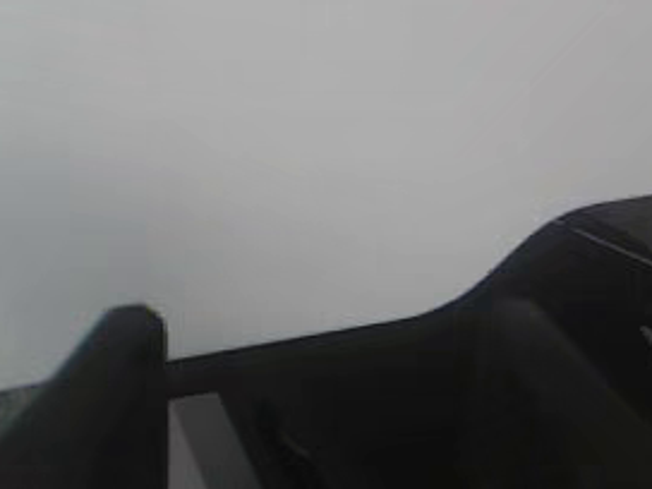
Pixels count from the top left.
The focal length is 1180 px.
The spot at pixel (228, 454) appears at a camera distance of 38.7 inches.
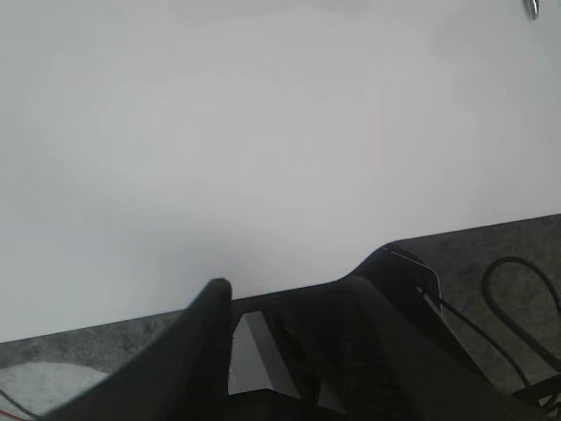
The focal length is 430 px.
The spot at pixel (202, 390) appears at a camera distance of 3.3 inches.
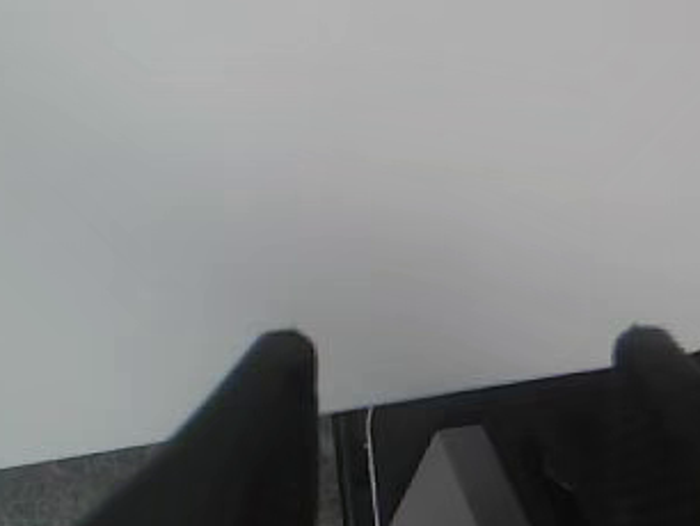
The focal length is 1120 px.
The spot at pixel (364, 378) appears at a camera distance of 13.4 inches.
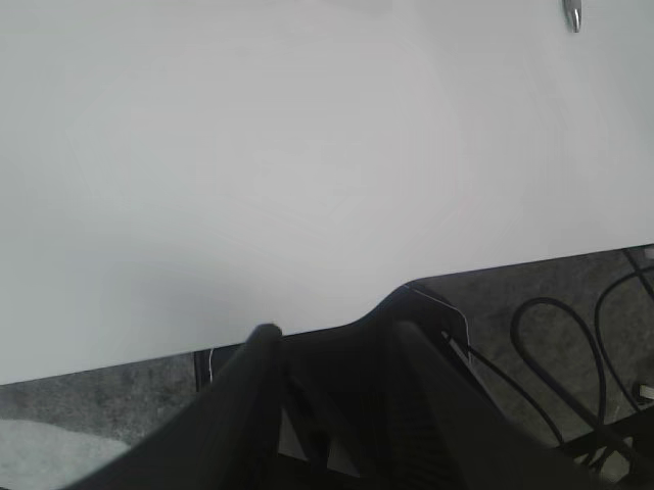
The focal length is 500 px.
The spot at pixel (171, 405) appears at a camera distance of 49.1 inches.
